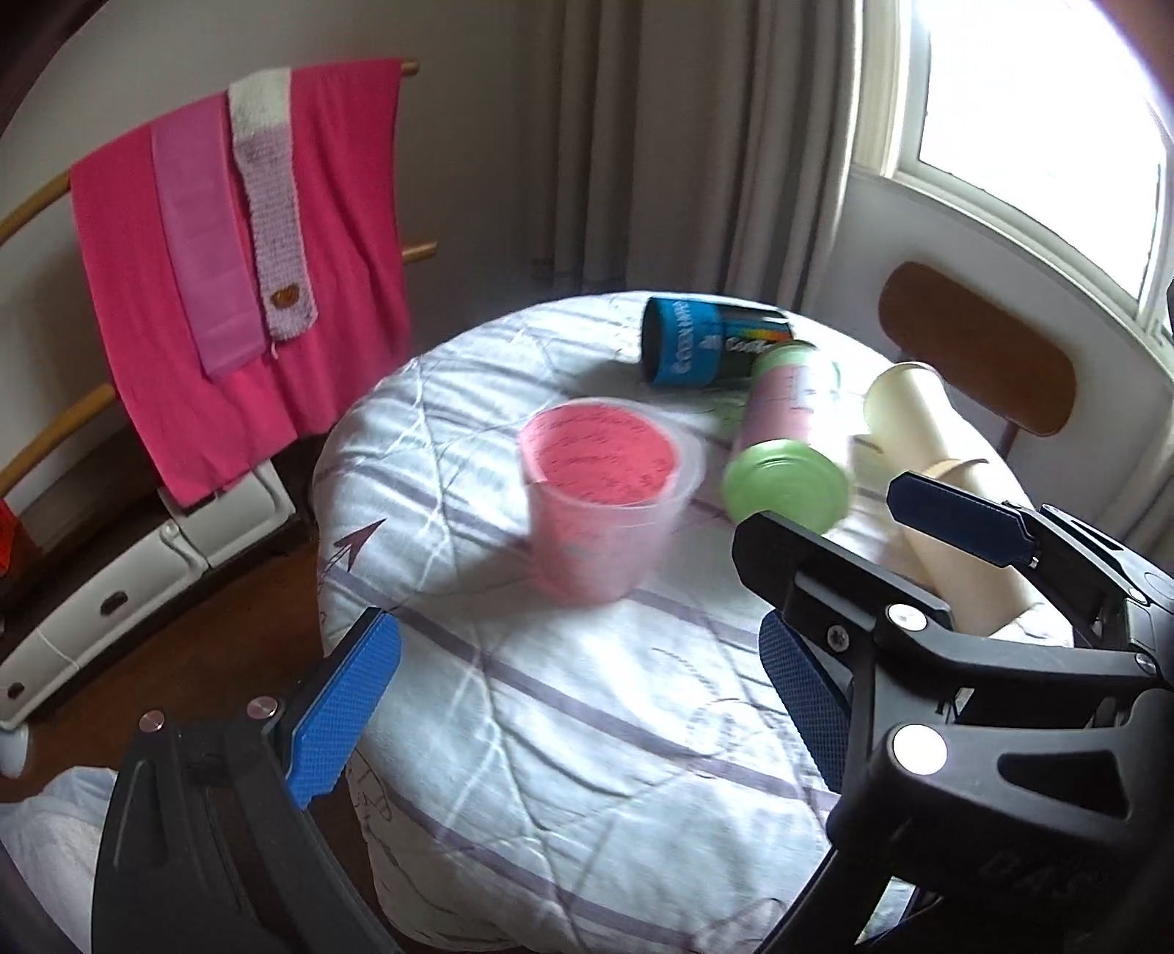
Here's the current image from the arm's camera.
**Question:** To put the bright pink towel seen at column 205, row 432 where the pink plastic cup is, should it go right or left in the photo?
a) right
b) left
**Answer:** a)

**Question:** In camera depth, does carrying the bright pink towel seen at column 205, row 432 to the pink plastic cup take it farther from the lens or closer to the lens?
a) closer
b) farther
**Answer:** a)

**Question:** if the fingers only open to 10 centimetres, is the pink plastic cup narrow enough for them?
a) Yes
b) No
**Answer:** a)

